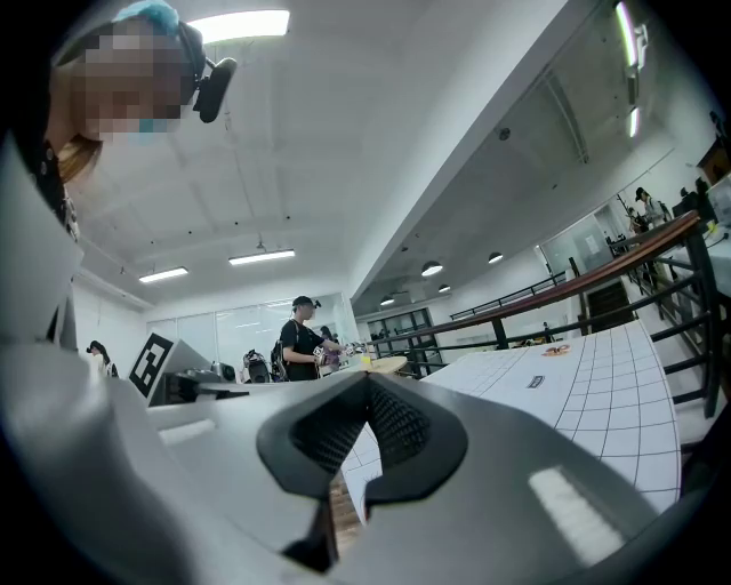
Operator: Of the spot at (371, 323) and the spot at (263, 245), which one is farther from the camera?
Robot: The spot at (371, 323)
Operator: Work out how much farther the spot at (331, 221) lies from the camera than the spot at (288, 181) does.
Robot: 0.99 m
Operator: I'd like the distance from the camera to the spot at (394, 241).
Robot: 2.08 m
